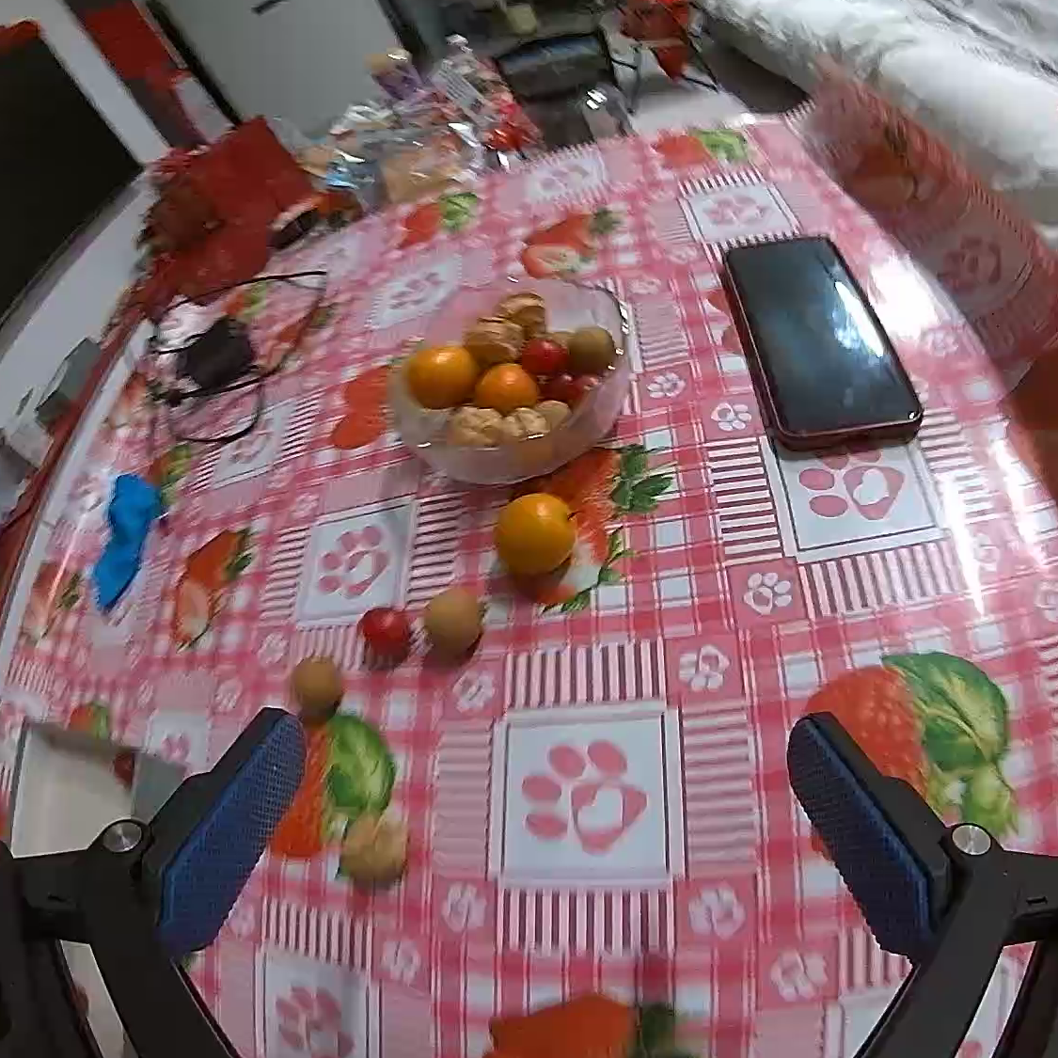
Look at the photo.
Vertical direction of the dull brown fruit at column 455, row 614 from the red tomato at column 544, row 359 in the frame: down
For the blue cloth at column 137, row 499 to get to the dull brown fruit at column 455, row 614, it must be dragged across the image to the right.
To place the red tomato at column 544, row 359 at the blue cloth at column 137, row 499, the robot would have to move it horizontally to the left in the image.
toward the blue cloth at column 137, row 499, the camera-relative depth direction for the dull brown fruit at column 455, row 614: farther
